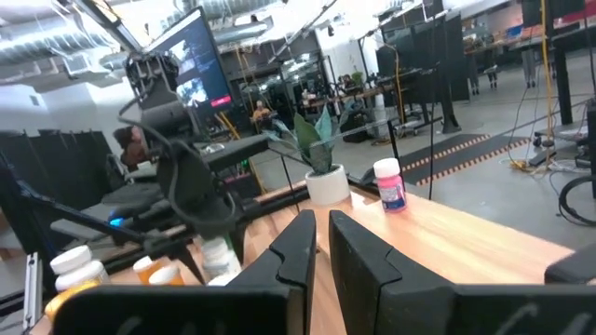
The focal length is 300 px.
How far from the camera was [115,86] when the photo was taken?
4.516 meters

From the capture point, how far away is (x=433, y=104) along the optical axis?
137.84 inches

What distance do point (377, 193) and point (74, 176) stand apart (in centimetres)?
426.1

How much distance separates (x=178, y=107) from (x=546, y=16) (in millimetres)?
2667

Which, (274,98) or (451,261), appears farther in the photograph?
(274,98)

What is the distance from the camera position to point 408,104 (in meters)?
3.764

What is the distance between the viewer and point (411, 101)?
12.177 ft

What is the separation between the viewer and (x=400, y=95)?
12.200ft

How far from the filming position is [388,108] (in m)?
4.312

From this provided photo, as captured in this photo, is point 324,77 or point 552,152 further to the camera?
point 324,77

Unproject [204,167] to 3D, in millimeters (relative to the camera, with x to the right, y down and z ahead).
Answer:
(-116, -1, 381)

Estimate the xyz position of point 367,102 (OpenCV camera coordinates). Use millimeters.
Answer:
(1049, -967, 4410)

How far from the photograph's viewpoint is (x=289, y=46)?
4890 millimetres

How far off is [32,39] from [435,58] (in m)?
4.599

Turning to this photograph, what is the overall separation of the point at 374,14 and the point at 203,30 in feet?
14.426

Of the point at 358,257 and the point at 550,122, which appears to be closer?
the point at 358,257

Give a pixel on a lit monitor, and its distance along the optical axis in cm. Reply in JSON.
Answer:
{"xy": [201, 64], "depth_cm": 110.5}

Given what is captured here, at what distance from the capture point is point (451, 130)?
3.692 metres
